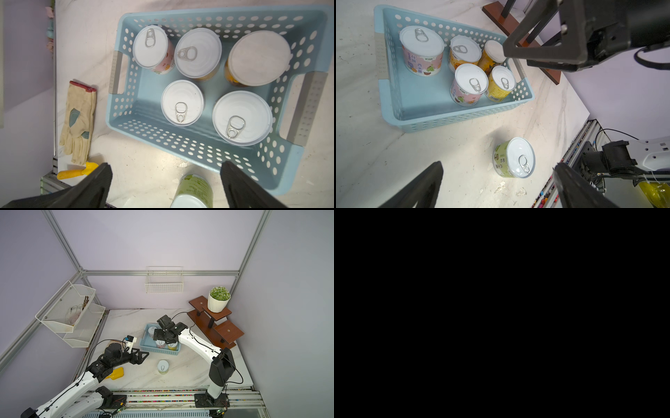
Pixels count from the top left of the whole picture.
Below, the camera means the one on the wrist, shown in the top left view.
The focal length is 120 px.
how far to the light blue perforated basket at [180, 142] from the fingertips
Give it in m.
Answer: Looks like 0.134 metres.
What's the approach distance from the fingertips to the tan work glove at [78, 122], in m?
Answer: 0.242 metres ahead.
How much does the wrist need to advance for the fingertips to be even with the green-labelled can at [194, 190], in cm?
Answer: I'd say 6.2 centimetres.
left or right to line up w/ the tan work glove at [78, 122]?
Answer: From what I can see, left.
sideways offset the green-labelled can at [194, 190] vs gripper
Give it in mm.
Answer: About 53 millimetres right, I think.
